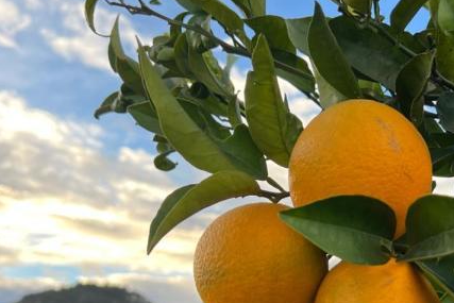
1. How long is the ripe orange located at (x=360, y=157) please? [inches] Reply in plain English.
Physically, the ripe orange located at (x=360, y=157) is about 2.8 inches in length.
2. From where this photo was taken, how far away is the ripe orange located at (x=360, y=157)? [inches] Reply in plain English.
From the look of it, the ripe orange located at (x=360, y=157) is 22.4 inches from the camera.
